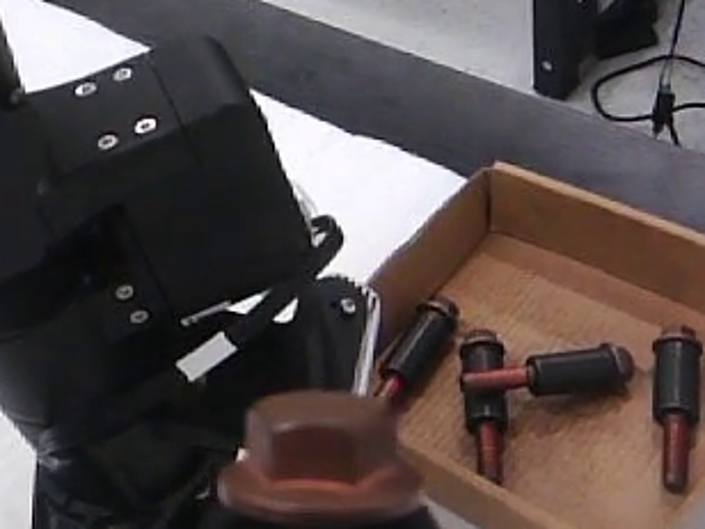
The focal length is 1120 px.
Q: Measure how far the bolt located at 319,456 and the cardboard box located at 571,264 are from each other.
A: roughly 436 millimeters
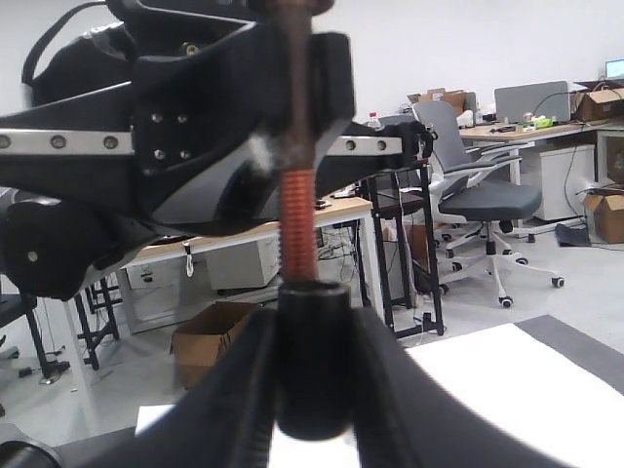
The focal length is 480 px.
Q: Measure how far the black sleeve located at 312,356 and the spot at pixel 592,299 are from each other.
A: roughly 2616 millimeters
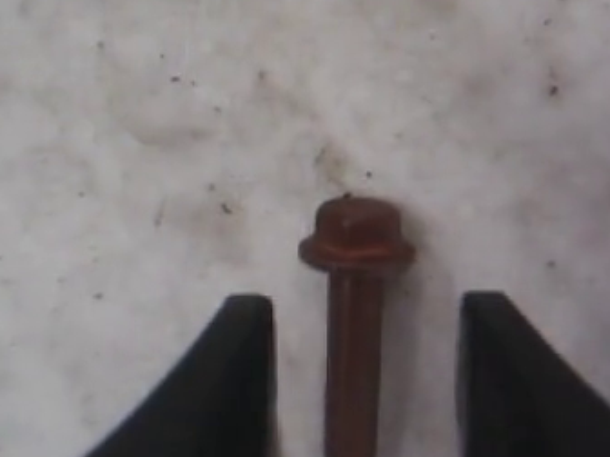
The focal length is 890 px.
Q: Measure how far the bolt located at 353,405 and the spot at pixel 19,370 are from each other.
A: roughly 65 millimeters
